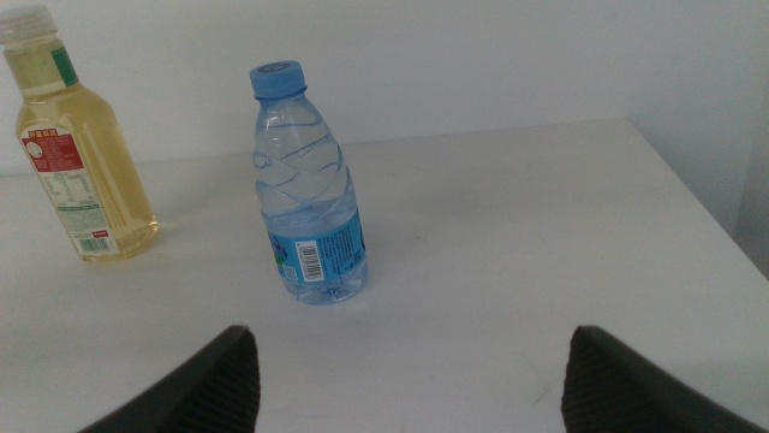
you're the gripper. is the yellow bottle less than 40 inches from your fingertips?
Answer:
yes
